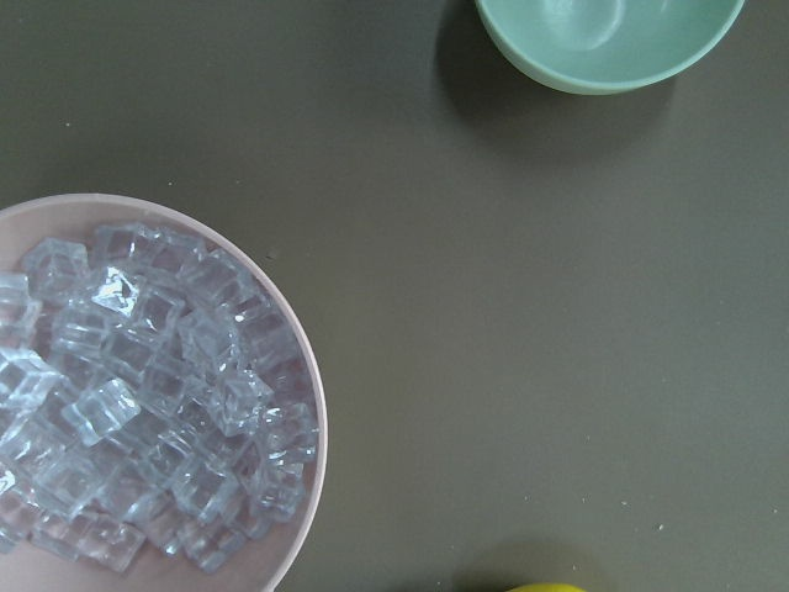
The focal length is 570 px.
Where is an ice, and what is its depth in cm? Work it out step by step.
Location: (56, 264)
Edge pixels: (33, 294), (73, 242)
Size in the image = sqrt((73 - 33)**2 + (294 - 242)**2) = 66 px
True size ~ 3.1 cm
Depth = focal length * true size / size in the image = 570 * 3.1 / 66 = 26.8 cm
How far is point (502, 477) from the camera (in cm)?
33.0
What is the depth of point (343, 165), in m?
0.332
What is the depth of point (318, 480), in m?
0.238
